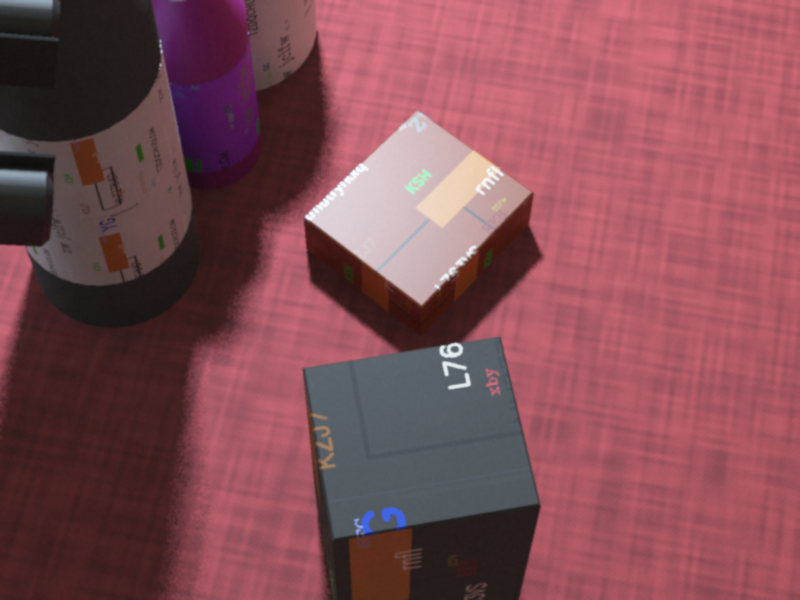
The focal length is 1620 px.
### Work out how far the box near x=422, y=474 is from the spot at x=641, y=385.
The distance is about 7.4 in.

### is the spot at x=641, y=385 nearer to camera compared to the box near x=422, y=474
No.

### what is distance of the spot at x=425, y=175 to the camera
Maybe 29.0 in.

